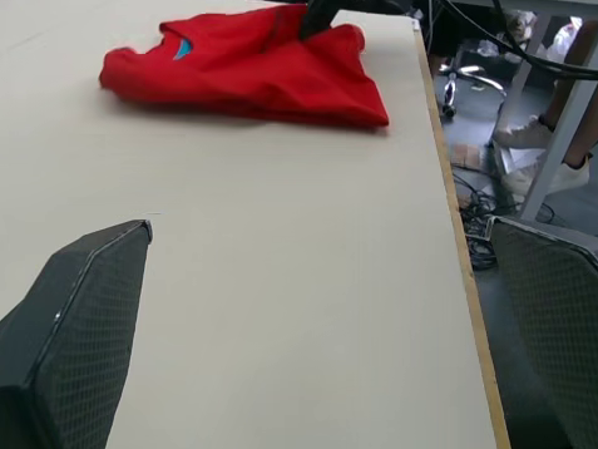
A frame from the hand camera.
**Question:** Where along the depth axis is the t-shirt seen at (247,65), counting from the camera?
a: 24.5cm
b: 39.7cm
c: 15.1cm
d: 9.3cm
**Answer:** b

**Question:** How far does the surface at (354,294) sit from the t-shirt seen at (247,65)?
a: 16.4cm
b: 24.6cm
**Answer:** b

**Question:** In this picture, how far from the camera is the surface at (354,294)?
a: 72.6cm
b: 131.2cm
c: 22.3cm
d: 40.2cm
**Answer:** c

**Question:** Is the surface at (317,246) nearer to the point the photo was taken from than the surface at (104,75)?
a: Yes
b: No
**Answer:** a

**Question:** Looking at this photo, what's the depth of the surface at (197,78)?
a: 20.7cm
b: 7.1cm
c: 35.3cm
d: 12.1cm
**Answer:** c

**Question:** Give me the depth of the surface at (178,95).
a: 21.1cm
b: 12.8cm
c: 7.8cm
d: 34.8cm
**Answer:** d

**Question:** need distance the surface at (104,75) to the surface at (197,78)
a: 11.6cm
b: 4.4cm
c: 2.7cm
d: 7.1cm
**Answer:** d

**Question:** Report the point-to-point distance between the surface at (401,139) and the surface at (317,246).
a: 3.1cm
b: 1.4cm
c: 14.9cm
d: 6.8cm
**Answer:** c

